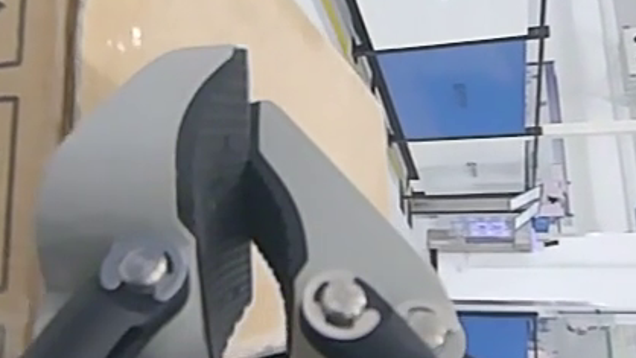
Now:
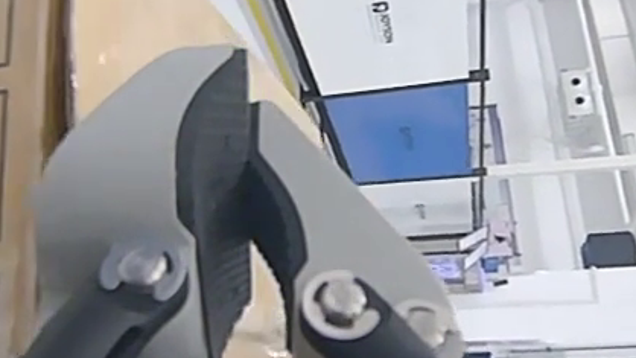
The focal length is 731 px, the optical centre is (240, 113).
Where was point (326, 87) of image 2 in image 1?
[379, 42]
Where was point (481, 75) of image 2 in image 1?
[540, 31]
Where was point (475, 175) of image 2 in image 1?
[529, 134]
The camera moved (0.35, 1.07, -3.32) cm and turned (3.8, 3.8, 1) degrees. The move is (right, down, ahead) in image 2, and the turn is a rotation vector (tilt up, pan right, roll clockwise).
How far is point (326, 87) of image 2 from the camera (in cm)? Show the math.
Same point in image 1: (379, 42)
Lens distortion: small
Without the rotation = (379, 42) rotated by (-3.8, -3.8, -1) degrees = (328, 89)
Parallax in x = 328 - 326 = 2 px, too small to triangulate
Depth by eye ≈ 458.4 cm
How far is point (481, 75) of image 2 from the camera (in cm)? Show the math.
Same point in image 1: (540, 31)
Lens distortion: small
Without the rotation = (540, 31) rotated by (-3.8, -3.8, -1) degrees = (482, 77)
Parallax in y = 77 - 75 = 2 px, too small to triangulate
Depth by eye ≈ 432.7 cm
